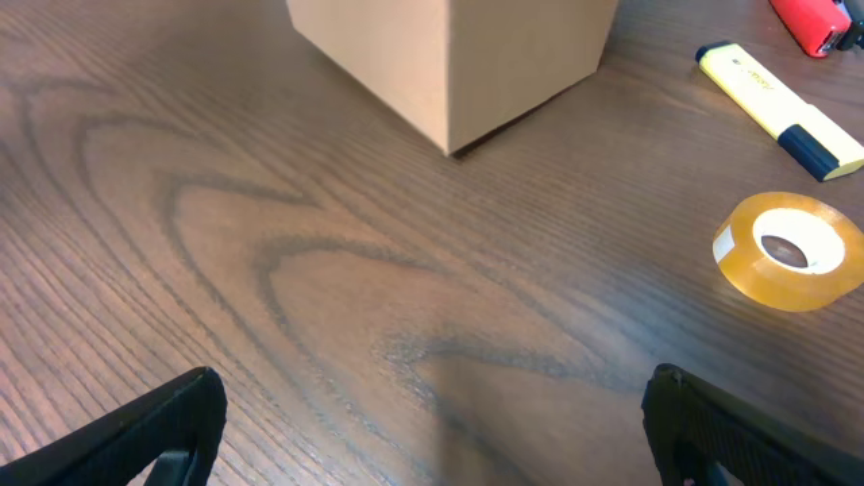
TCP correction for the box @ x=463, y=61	right: 1.6 centimeters, up: 6.2 centimeters
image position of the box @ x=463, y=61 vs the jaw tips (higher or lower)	higher
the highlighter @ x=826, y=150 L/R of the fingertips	right
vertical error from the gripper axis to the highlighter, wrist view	up: 2.0 centimeters
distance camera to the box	21.2 centimeters
